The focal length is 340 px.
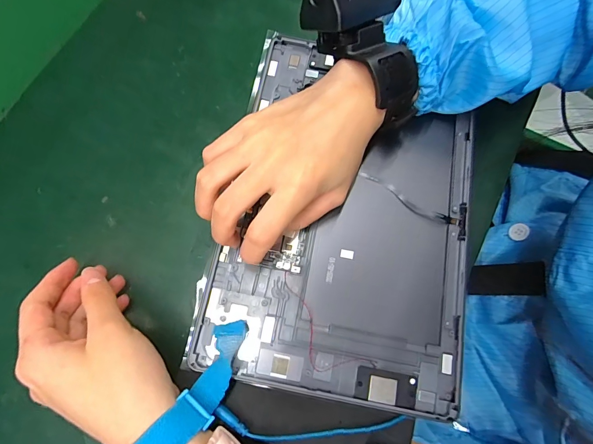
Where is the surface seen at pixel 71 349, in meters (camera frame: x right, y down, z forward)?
(-0.122, 0.069, 0.186)

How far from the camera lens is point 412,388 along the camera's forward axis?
0.695 feet

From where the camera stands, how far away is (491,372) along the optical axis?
0.337m

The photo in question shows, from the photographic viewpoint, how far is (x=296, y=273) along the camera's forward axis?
23.0 cm

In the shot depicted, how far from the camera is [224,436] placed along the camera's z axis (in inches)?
7.57

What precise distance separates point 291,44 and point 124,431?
286mm

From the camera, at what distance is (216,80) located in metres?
0.298

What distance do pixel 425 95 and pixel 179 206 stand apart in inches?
7.82

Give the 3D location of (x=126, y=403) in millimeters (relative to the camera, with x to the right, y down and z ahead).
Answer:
(-87, 93, 175)

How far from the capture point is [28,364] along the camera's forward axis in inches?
7.13

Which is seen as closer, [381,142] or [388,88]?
[388,88]

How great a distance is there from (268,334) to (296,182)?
0.100 m

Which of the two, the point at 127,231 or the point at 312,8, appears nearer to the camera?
the point at 312,8

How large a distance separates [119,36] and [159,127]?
0.099 m

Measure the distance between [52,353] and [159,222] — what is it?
0.113 meters

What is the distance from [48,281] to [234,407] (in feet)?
0.471

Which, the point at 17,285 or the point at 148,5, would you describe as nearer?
the point at 17,285

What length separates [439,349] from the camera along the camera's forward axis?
0.220m

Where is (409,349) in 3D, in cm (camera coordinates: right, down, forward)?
(7.3, 8.2, 22.1)

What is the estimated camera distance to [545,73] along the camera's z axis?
250 millimetres

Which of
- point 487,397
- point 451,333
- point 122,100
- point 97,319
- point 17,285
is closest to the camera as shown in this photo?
point 97,319

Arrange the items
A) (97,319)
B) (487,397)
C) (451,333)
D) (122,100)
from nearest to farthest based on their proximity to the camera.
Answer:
(97,319) < (451,333) < (122,100) < (487,397)

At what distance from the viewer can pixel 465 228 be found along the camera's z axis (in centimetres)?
23.8
